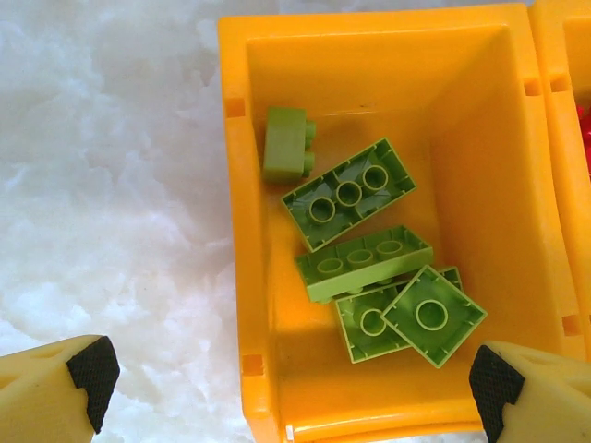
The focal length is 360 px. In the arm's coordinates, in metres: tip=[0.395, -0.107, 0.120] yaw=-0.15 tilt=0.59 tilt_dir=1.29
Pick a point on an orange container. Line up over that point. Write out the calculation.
Orange container: pixel (560, 22)
Spot straight below the gripper: (274, 312)
Gap right in the picture: about 0.104 m
Gap up in the picture: about 0.117 m
Picture right, in the arm's axes = (cos(yaw), sin(yaw)) = (cos(-0.15), sin(-0.15)) = (0.989, -0.149)
Picture up, in the arm's axes = (-sin(yaw), cos(yaw)) = (0.149, 0.989)
Move = gap right * picture right + gap up * picture up = 0.104 * (0.989, -0.149) + 0.117 * (0.149, 0.989) = (0.120, 0.100) m
Target = tip + move = (0.395, -0.107) + (0.120, 0.100) = (0.515, -0.007) m
Length of the move = sqrt(0.120^2 + 0.100^2) = 0.156 m
Already lined up (within 0.02 m)? 0.156 >= 0.02, so no
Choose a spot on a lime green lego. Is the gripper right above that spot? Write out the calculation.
Lime green lego: pixel (288, 161)
Spot straight below the gripper: (274, 312)
Gap right in the picture: about 0.004 m
Gap up in the picture: about 0.073 m
Picture right, in the arm's axes = (cos(yaw), sin(yaw)) = (cos(-0.15), sin(-0.15)) = (0.989, -0.149)
Picture up, in the arm's axes = (-sin(yaw), cos(yaw)) = (0.149, 0.989)
Move = gap right * picture right + gap up * picture up = 0.004 * (0.989, -0.149) + 0.073 * (0.149, 0.989) = (0.015, 0.072) m
Target = tip + move = (0.395, -0.107) + (0.015, 0.072) = (0.410, -0.035) m
Length of the move = sqrt(0.015^2 + 0.072^2) = 0.074 m
Lined up (within 0.02 m)? 0.074 >= 0.02, so no
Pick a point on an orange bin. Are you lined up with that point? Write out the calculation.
Orange bin: pixel (444, 82)
Spot straight below the gripper: (274, 312)
Gap right in the picture: about 0.080 m
Gap up in the picture: about 0.114 m
Picture right, in the arm's axes = (cos(yaw), sin(yaw)) = (cos(-0.15), sin(-0.15)) = (0.989, -0.149)
Picture up, in the arm's axes = (-sin(yaw), cos(yaw)) = (0.149, 0.989)
Move = gap right * picture right + gap up * picture up = 0.080 * (0.989, -0.149) + 0.114 * (0.149, 0.989) = (0.096, 0.101) m
Target = tip + move = (0.395, -0.107) + (0.096, 0.101) = (0.491, -0.006) m
Length of the move = sqrt(0.096^2 + 0.101^2) = 0.139 m
Lined up (within 0.02 m)? 0.139 >= 0.02, so no
